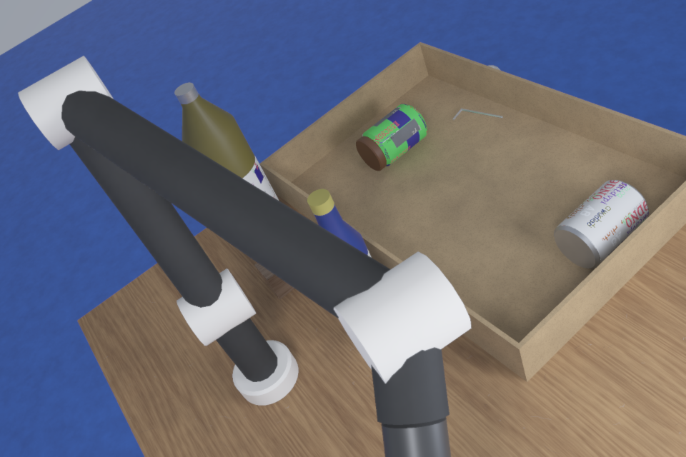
deeper of pixel x=563, y=52 and the jar located at x=391, y=137 - pixel x=563, y=52
camera depth of the can located at x=601, y=223 - 87 cm
farthest of pixel x=233, y=153 and pixel x=45, y=284 - pixel x=45, y=284
pixel x=474, y=102 distance from viewpoint - 124 cm
pixel x=86, y=440 camera range - 217 cm
which farther pixel x=53, y=101 or pixel x=384, y=183 - pixel x=384, y=183
